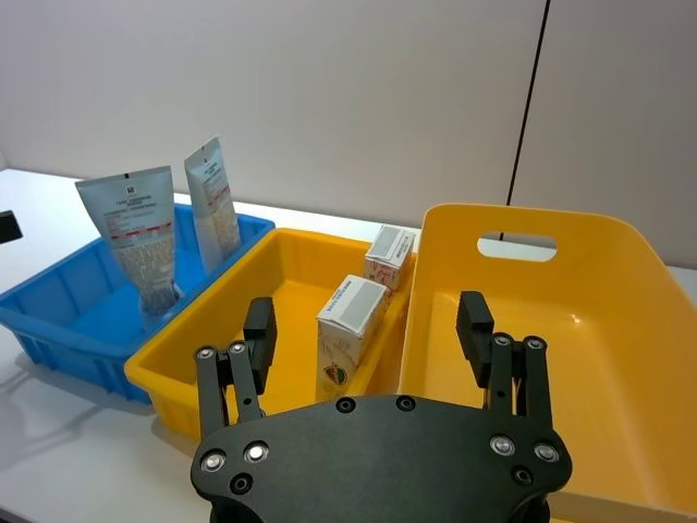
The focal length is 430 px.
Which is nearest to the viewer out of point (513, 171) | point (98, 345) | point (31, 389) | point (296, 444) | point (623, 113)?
point (296, 444)

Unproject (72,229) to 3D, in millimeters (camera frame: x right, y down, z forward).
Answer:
(-412, -44, 628)

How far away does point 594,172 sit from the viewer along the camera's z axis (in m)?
0.519

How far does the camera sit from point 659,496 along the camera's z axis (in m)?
0.302

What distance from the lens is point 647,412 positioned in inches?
13.25

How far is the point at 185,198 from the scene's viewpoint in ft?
2.376

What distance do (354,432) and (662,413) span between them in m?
0.319

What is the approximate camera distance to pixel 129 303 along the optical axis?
48.5 cm

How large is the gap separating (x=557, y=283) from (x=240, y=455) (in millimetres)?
420

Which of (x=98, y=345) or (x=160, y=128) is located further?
(x=160, y=128)

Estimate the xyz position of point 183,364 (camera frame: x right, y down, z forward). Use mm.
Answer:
(-143, 90, 364)

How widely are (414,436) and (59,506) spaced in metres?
0.324

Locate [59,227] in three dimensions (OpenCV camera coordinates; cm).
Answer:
(-43.5, -4.8, 63.3)

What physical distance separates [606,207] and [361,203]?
0.329 meters

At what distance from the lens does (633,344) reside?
37.2 centimetres

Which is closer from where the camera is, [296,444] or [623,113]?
[296,444]

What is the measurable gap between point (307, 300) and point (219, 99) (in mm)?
351

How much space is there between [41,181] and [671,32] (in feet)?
3.112

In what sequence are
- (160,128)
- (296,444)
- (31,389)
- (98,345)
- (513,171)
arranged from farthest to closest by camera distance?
1. (160,128)
2. (513,171)
3. (31,389)
4. (98,345)
5. (296,444)

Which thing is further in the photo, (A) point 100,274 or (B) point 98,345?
(A) point 100,274

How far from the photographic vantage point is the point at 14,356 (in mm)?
415

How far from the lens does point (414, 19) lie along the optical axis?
0.497 meters

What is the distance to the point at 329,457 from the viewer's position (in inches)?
4.32
